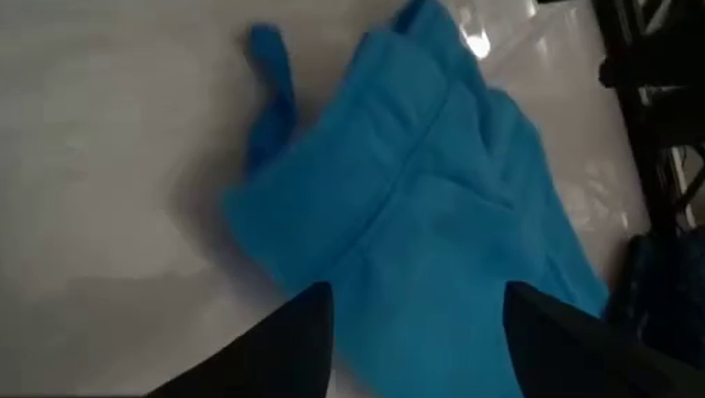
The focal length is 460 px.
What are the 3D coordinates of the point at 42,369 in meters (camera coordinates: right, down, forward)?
(-0.075, 0.041, 0.112)

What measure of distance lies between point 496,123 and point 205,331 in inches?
7.27

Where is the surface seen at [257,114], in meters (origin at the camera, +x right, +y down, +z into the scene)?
(-0.032, -0.029, 0.160)

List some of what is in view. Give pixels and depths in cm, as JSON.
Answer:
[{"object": "blue cloth", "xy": [423, 190], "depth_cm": 20.0}]

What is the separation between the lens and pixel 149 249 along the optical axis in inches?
5.18

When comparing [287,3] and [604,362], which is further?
[287,3]

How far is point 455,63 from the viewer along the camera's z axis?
0.225 meters

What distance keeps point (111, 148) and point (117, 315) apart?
45 mm

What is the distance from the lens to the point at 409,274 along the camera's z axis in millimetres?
187

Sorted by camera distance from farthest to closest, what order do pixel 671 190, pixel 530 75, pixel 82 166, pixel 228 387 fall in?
pixel 671 190 > pixel 530 75 > pixel 82 166 > pixel 228 387

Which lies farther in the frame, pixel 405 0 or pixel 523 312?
pixel 405 0

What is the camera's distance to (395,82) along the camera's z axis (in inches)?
7.59

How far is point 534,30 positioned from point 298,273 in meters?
0.258

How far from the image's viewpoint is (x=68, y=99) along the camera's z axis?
4.84 inches

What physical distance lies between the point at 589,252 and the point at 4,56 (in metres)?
0.363

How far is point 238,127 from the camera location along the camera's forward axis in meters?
0.155

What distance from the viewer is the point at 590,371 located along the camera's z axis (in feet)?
0.216

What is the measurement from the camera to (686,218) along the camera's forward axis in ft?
1.526
